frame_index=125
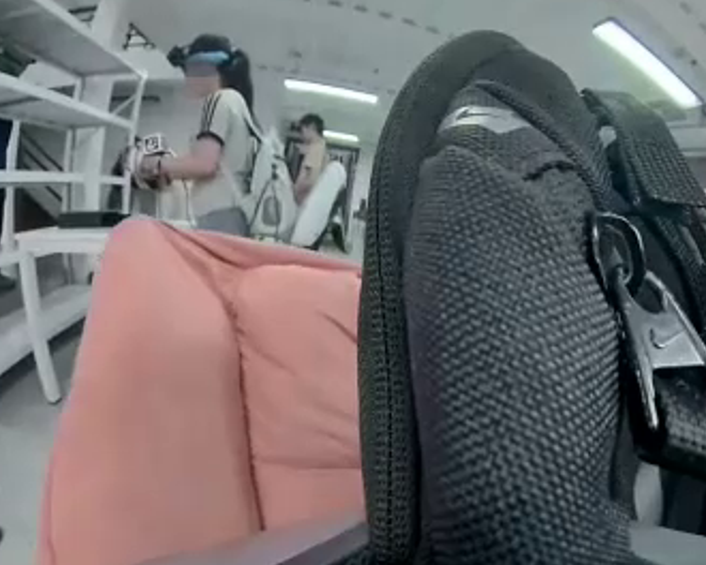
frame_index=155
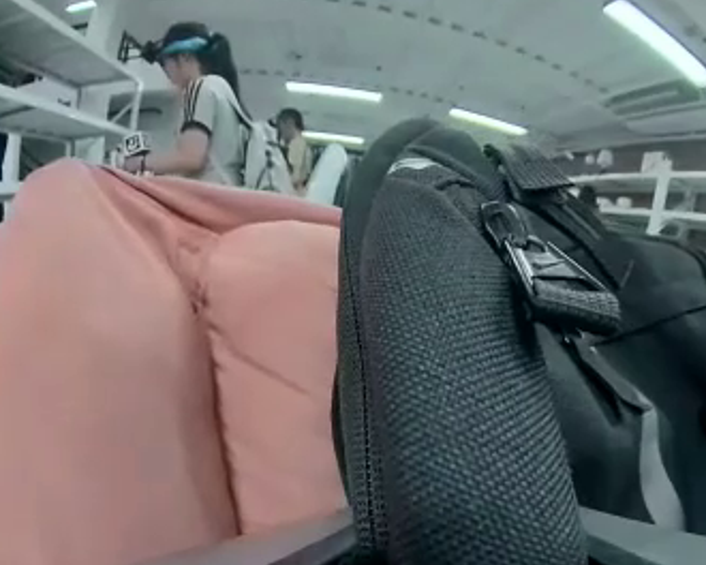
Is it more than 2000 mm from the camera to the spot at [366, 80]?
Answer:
Yep.
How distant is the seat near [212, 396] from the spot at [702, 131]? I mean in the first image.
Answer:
Approximately 4418 mm.
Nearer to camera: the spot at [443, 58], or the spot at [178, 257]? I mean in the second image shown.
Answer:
Pretty sure it's the spot at [178, 257].
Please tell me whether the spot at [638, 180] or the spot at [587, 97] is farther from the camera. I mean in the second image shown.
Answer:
The spot at [587, 97] lies farther out.
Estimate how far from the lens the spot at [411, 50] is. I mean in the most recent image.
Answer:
It's roughly 3568 mm from the lens.
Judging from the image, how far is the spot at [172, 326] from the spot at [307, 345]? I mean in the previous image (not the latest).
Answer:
124 mm or so.
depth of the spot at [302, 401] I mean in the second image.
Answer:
The depth is 172 mm.
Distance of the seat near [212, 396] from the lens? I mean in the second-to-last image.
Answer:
It's about 283 mm away.
